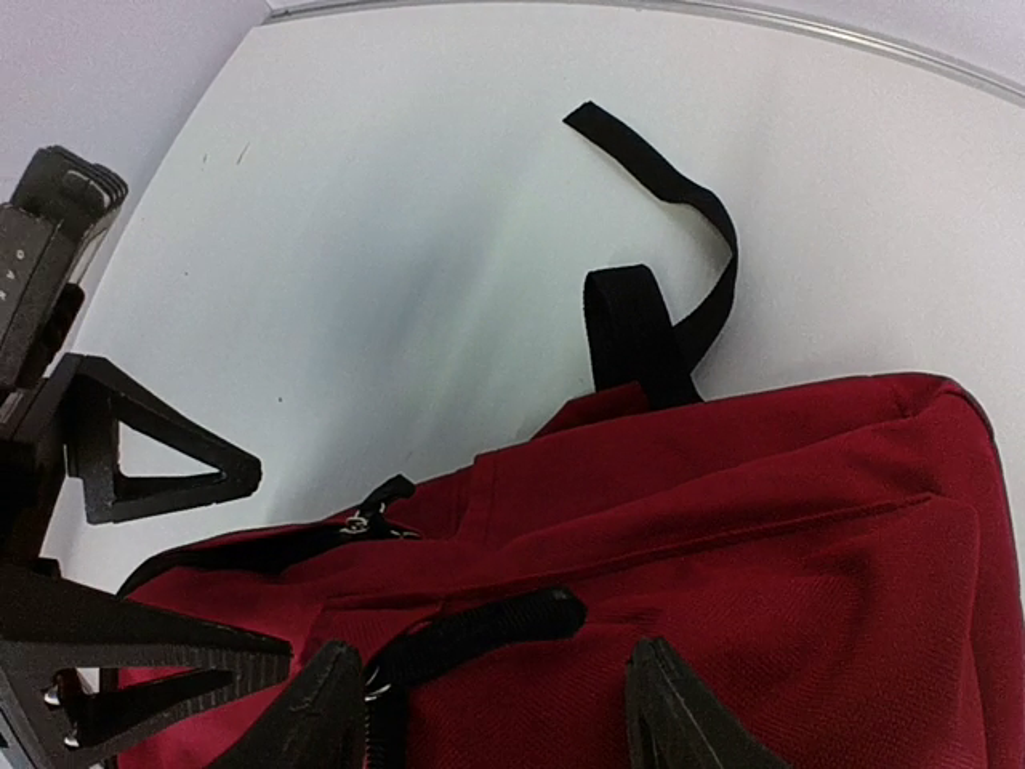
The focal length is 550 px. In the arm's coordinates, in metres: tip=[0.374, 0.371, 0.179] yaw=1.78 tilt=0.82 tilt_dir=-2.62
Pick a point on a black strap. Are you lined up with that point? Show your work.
Black strap: pixel (473, 628)
Going straight down, the gripper lands at: (539, 645)
Error right in the picture: about -0.015 m
Error up in the picture: about 0.003 m
Picture right, in the arm's axes = (cos(yaw), sin(yaw)) = (cos(1.78), sin(1.78)) = (-0.208, 0.978)
Picture up, in the arm's axes = (-sin(yaw), cos(yaw)) = (-0.978, -0.208)
Move = error right * picture right + error up * picture up = -0.015 * (-0.208, 0.978) + 0.003 * (-0.978, -0.208) = (0.000, -0.015) m
Target = tip + move = (0.374, 0.371) + (0.000, -0.015) = (0.374, 0.356) m
Distance to move = sqrt(0.000^2 + (-0.015)^2) = 0.015 m
Lined up (within 0.02 m)? 0.015 < 0.02, so yes
